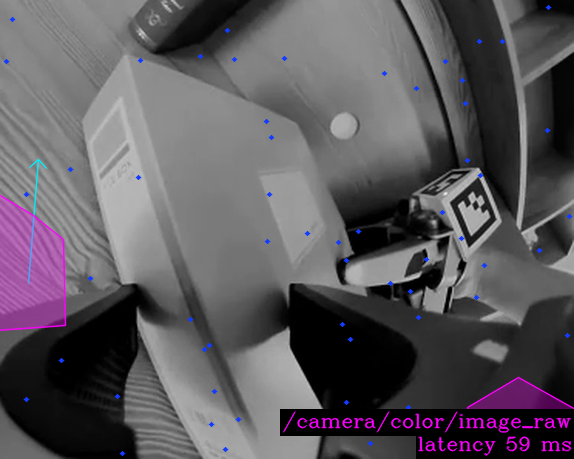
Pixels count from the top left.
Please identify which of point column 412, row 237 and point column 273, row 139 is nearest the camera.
point column 273, row 139

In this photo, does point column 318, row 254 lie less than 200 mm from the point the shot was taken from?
yes

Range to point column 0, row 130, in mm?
about 49 mm

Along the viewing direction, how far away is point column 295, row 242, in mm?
about 130 mm

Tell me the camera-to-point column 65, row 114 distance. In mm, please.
about 81 mm

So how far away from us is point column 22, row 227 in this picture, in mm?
about 61 mm

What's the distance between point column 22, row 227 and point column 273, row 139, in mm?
about 148 mm

